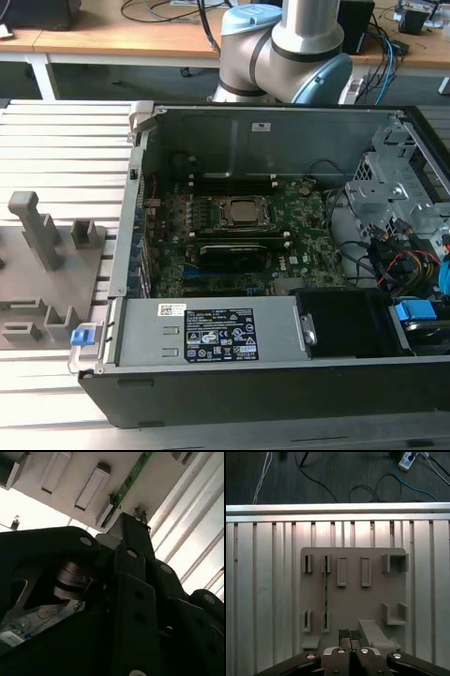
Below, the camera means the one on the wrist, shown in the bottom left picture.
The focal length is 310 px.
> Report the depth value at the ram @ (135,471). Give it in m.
Around 0.326 m
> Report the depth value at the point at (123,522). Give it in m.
Around 0.161 m
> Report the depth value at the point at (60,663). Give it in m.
Around 0.071 m
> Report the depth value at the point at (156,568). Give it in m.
Around 0.130 m
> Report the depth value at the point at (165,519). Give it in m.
Around 0.385 m
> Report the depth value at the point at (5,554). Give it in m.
Around 0.091 m
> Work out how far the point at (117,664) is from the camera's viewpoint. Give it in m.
Around 0.069 m
